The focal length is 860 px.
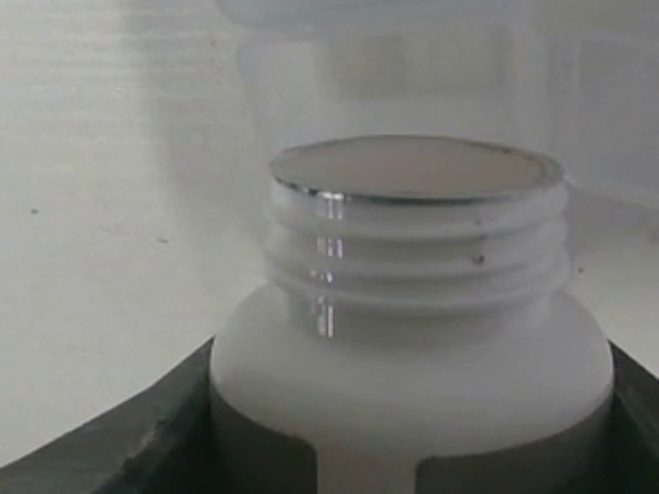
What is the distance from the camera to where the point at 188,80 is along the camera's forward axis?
0.142 m

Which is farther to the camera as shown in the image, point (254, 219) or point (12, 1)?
point (254, 219)

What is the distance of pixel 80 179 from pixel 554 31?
0.088 meters

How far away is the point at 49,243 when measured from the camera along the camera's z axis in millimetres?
173

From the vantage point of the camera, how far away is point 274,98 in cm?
14.2

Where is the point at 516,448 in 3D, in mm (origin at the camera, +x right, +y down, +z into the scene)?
(20, 21, 89)

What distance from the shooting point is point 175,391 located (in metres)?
0.108

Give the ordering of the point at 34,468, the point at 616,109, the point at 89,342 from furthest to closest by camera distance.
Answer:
the point at 89,342 → the point at 616,109 → the point at 34,468

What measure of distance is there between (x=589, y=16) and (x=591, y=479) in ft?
0.221

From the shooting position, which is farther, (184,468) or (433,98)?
(433,98)

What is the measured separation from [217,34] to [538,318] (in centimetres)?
7.1

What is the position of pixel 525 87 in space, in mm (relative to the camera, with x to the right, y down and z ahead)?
(31, -25, 134)

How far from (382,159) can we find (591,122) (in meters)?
0.051

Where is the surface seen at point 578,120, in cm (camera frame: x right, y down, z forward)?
(4.1, -2.1, 13.7)

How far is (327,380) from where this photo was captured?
92 millimetres

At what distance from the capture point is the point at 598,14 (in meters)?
0.124

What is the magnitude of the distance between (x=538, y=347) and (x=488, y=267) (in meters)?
0.012

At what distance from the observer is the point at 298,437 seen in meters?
0.092

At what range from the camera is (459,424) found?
0.088 meters

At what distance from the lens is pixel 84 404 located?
21.2cm

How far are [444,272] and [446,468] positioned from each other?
0.067 ft

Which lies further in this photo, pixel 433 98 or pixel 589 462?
pixel 433 98

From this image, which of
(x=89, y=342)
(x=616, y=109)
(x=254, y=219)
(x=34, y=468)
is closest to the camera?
(x=34, y=468)
